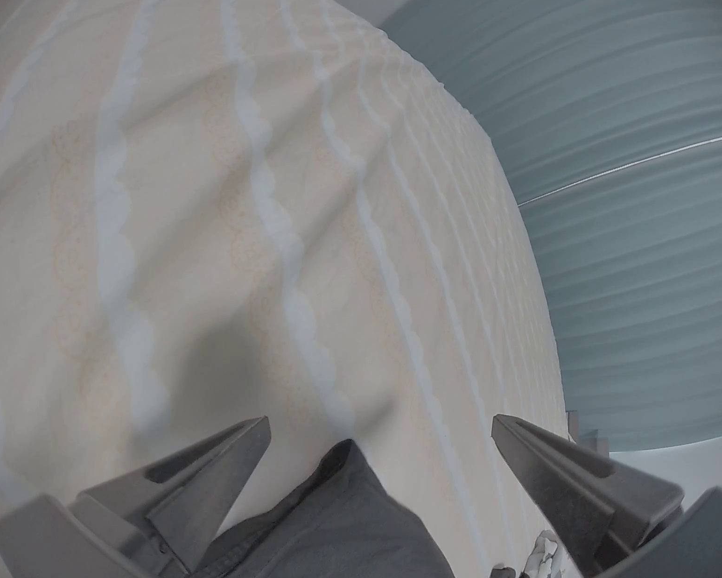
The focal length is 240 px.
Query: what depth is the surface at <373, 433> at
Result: That's 128 mm.
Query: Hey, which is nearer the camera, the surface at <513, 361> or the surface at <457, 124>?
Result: The closer one is the surface at <513, 361>.
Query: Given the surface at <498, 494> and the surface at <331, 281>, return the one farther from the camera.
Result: The surface at <498, 494> is farther.
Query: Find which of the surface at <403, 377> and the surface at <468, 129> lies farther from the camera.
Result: Probably the surface at <468, 129>.
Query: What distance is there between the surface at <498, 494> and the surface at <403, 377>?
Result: Close to 266 mm.
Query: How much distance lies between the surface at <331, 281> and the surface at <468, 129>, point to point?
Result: Best guess: 734 mm.
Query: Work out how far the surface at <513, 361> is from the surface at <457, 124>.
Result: It comes to 543 mm.
